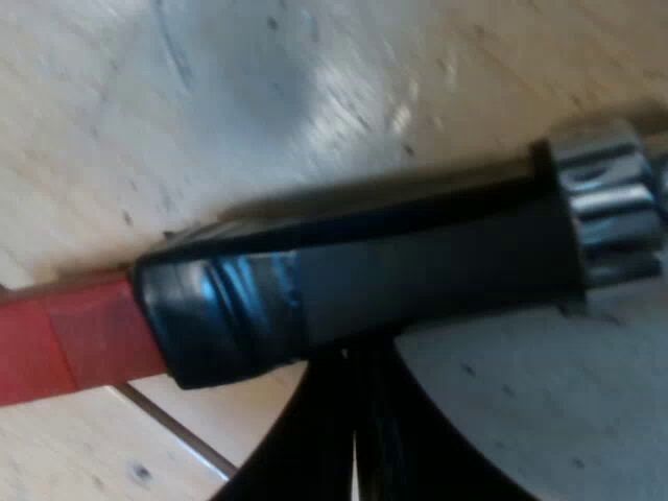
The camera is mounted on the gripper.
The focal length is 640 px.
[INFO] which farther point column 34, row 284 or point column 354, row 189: Point column 34, row 284.
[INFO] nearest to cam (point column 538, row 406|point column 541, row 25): Point column 541, row 25.
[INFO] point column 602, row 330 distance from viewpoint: 11.6 cm.
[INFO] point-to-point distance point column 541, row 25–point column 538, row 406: 7.0 cm.
